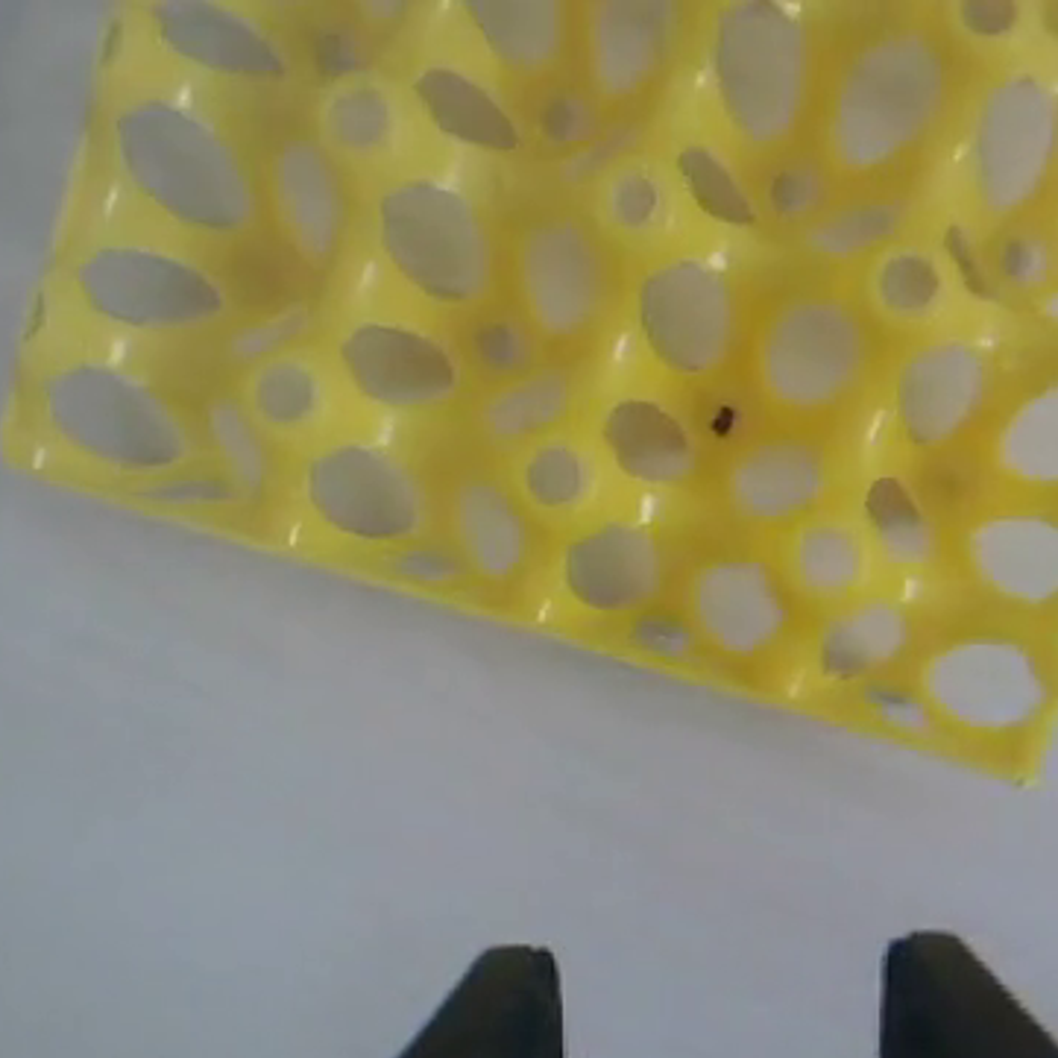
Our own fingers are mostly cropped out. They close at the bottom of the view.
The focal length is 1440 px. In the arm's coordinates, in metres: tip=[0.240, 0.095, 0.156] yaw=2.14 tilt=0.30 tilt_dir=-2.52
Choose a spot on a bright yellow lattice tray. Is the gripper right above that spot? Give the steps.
Bright yellow lattice tray: at (754, 350)
Where the gripper would land: (708, 763)
Offset right in the picture: about 0.008 m
Offset up in the picture: about 0.083 m
Picture right, in the arm's axes = (cos(yaw), sin(yaw)) = (cos(2.14), sin(2.14)) = (-0.539, 0.842)
Picture up, in the arm's axes = (-sin(yaw), cos(yaw)) = (-0.842, -0.539)
Move = offset right * picture right + offset up * picture up = 0.008 * (-0.539, 0.842) + 0.083 * (-0.842, -0.539) = (-0.074, -0.038) m
Target = tip + move = (0.240, 0.095) + (-0.074, -0.038) = (0.166, 0.057) m
Length of the move = sqrt((-0.074)^2 + (-0.038)^2) = 0.083 m
Lined up (within 0.02 m)? 0.083 >= 0.02, so no
